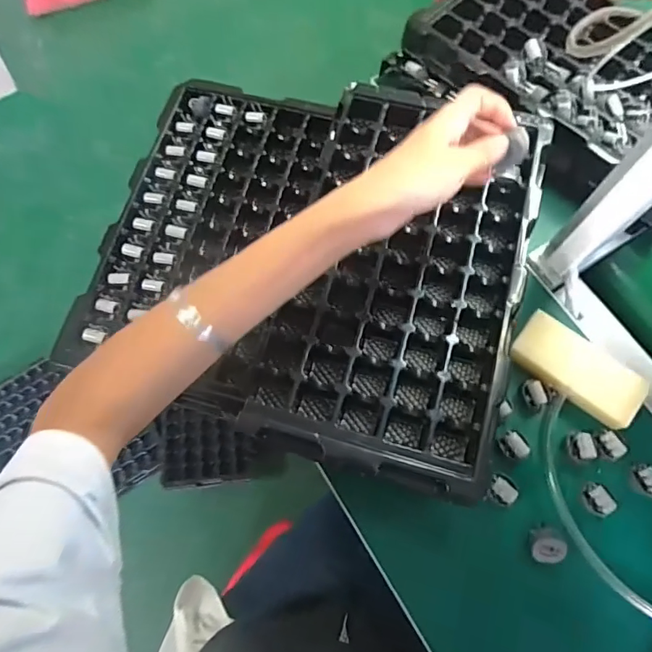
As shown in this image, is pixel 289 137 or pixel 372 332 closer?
pixel 372 332

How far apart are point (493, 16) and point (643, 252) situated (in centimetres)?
32.3

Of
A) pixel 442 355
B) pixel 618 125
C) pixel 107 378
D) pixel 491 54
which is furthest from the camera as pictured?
pixel 491 54

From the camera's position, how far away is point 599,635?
1.344 ft

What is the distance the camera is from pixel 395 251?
0.430 meters

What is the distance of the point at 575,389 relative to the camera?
44.4cm

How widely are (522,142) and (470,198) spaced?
11.2 centimetres

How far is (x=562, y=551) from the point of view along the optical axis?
40.1 cm

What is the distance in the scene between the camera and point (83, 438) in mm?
301

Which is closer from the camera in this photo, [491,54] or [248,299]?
[248,299]

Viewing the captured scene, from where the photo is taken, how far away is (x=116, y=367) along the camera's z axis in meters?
0.302

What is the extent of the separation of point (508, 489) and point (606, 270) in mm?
313

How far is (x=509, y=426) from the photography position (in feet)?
1.474

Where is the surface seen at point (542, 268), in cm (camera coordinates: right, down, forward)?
(22.9, -6.1, 50.7)

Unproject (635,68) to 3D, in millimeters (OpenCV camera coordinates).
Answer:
(338, -282, 525)

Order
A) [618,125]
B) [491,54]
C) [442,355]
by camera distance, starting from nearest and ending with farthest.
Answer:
[442,355] < [618,125] < [491,54]

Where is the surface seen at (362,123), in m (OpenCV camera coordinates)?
(0.037, -0.204, 0.482)

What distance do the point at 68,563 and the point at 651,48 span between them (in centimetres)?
72.5

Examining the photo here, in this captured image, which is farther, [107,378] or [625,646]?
[625,646]

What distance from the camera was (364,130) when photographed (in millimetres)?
480

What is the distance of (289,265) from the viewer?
1.006 ft

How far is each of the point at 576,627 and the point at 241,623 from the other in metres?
0.308
